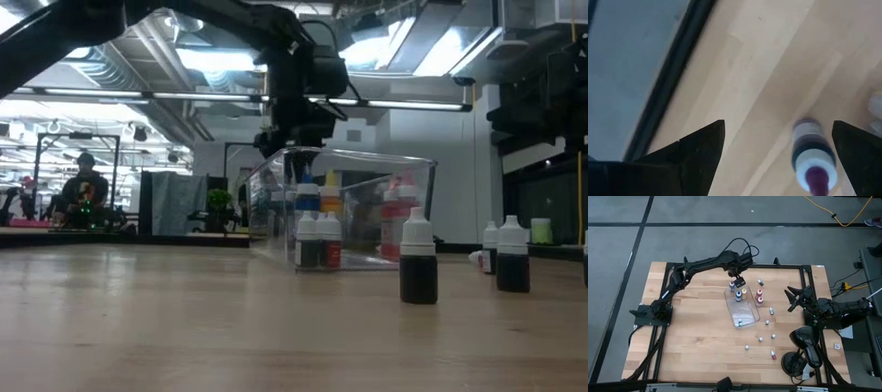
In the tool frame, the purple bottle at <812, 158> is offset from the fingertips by 2.7 cm to the right, 2.8 cm down and 0.8 cm forward.
